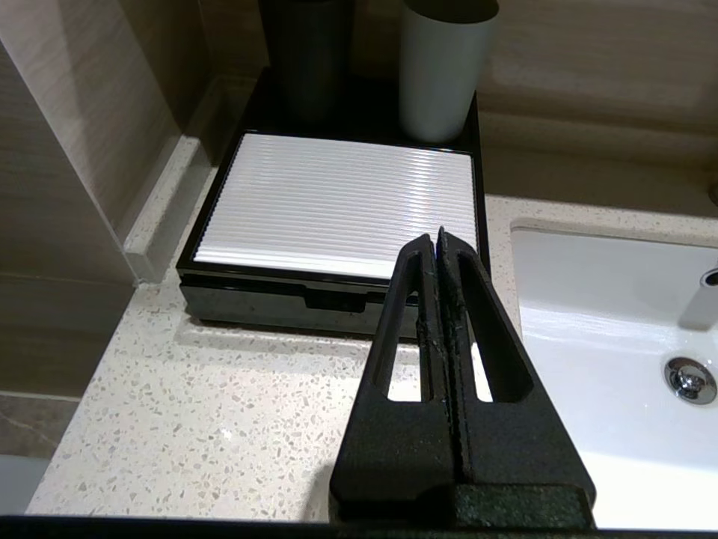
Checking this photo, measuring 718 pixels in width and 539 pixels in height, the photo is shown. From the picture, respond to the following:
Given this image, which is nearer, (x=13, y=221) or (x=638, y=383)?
(x=13, y=221)

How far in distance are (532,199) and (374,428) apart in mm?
453

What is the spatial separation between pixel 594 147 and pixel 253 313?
40.0 cm

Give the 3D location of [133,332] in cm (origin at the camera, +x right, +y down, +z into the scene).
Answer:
(-16.9, 4.8, 37.8)

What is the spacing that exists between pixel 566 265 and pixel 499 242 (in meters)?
0.103

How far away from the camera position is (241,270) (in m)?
0.331

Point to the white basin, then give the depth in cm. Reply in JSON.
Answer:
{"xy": [695, 329], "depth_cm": 54.2}

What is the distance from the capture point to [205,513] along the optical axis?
0.299 meters

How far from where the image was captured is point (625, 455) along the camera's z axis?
46.0cm

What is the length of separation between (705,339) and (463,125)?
394mm

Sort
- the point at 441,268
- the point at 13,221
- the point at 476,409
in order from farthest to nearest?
the point at 13,221 → the point at 441,268 → the point at 476,409

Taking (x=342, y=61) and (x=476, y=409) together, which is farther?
(x=342, y=61)

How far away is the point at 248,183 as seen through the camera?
1.265ft

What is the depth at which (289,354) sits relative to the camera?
1.206ft

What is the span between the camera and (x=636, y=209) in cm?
47.5

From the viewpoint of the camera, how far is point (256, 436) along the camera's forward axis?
32.9cm

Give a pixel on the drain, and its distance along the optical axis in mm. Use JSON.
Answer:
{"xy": [691, 379], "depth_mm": 512}

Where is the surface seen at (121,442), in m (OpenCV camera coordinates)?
(-0.154, 0.113, 0.327)

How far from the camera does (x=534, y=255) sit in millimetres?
493
